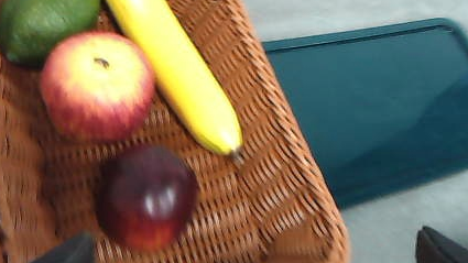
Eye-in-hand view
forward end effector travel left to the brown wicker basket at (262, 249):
0.192 metres
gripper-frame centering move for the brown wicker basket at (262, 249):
right by 0.003 metres, down by 0.134 metres
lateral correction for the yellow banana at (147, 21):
left
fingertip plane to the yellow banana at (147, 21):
0.252 metres
